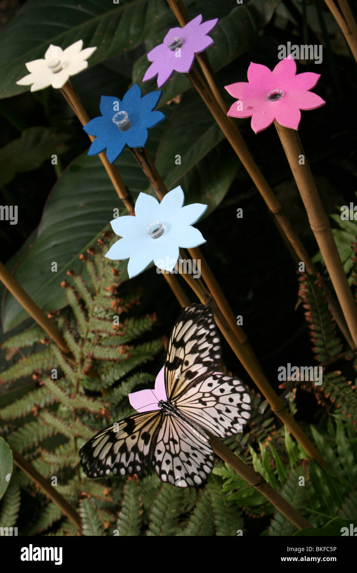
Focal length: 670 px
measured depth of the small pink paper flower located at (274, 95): 54.3cm
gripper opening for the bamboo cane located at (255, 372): 1.2cm
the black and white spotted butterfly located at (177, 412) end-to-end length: 12.8cm
